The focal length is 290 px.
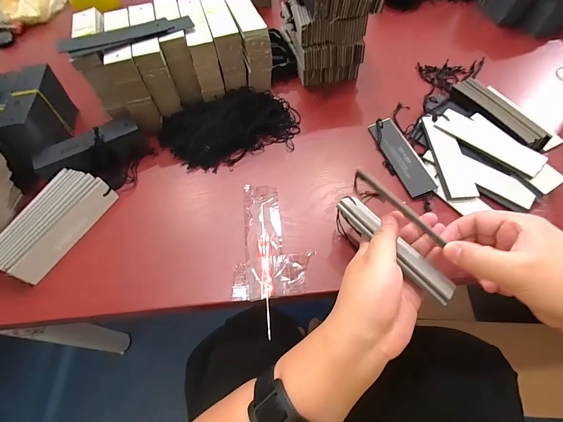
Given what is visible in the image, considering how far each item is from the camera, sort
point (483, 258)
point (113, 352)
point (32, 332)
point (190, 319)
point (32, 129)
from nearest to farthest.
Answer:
point (483, 258) → point (32, 129) → point (32, 332) → point (113, 352) → point (190, 319)

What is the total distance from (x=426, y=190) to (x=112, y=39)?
1.408 feet

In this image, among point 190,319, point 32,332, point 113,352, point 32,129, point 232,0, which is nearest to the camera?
point 32,129

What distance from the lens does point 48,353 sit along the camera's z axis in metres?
1.039

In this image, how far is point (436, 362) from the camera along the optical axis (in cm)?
38.8

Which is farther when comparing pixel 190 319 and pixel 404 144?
pixel 190 319

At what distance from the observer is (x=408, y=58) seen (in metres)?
0.510

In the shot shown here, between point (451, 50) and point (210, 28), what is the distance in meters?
0.413

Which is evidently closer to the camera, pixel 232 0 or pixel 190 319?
pixel 232 0

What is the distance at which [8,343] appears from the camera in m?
1.005

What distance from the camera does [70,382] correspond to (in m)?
0.947

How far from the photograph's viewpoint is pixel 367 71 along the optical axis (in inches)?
19.36

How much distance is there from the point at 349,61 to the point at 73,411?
4.181 ft

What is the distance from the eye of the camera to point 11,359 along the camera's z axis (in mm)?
1014

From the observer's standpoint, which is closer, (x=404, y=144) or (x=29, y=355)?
(x=404, y=144)

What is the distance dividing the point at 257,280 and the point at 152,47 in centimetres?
30.8

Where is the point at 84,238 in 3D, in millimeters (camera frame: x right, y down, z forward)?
(-232, 32, 345)

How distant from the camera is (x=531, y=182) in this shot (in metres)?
0.342

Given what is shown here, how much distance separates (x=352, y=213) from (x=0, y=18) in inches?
33.85

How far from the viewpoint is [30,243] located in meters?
0.309

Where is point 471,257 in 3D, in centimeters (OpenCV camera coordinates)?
(14.1, 3.5, 21.9)

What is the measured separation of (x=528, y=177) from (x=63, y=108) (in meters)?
0.626

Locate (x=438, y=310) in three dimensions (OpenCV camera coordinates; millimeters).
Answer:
(343, 218, 643)
